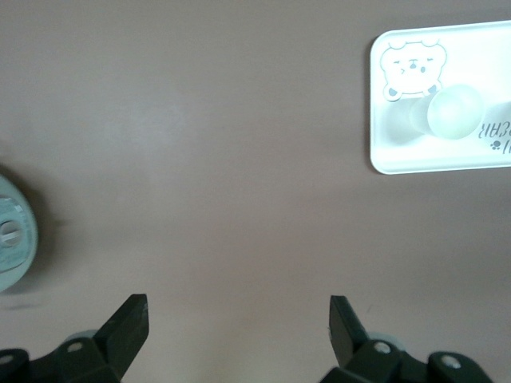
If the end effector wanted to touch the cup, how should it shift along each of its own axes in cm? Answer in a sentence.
The gripper-frame move from the fingertips to the cup is 27.4 centimetres right, 15.1 centimetres up and 27.3 centimetres forward.
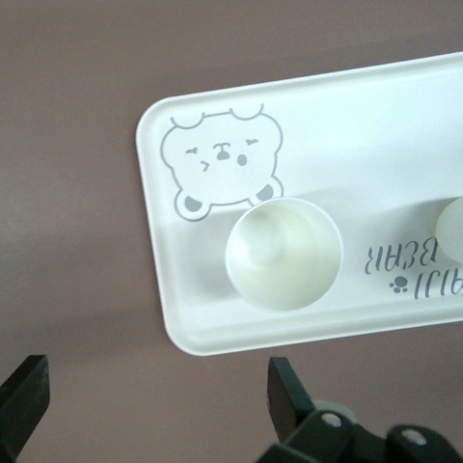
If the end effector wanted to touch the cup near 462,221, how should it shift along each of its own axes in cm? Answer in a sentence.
The gripper-frame move from the fingertips to the cup near 462,221 is 23.0 centimetres right, 6.2 centimetres up and 13.2 centimetres forward.
